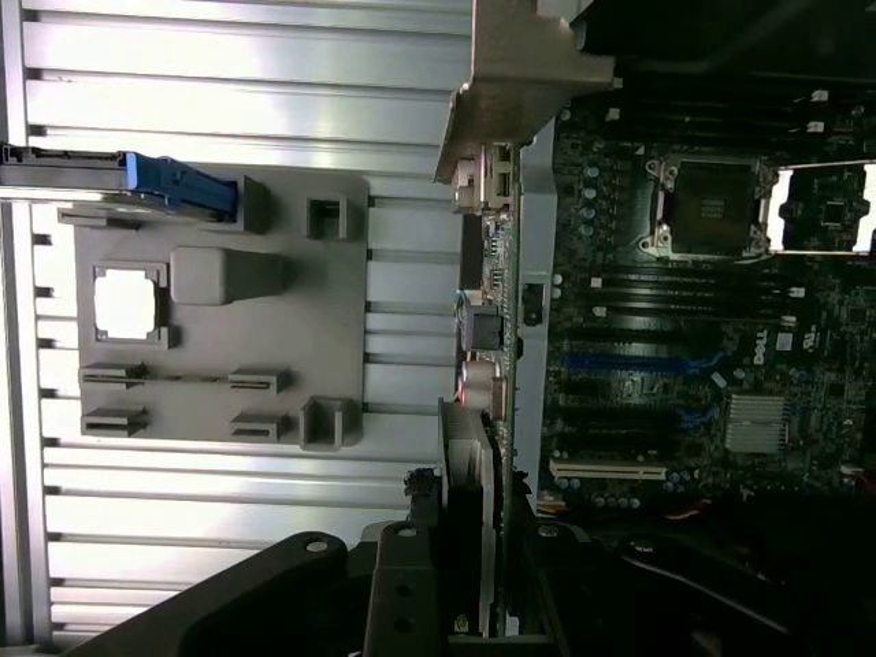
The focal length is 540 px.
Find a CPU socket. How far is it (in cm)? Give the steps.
Pixel: (709, 205)
Endpoints: (651, 205), (766, 212)
Apparent size = sqrt((766 - 651)^2 + (212 - 205)^2) = 115 px
Physical size: about 8.3 cm
Distance = focal length * physical size / apparent size = 540 * 8.3 / 115 = 39.0 cm
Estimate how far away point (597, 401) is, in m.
0.409
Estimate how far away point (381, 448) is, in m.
0.431
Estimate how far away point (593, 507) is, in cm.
41.5
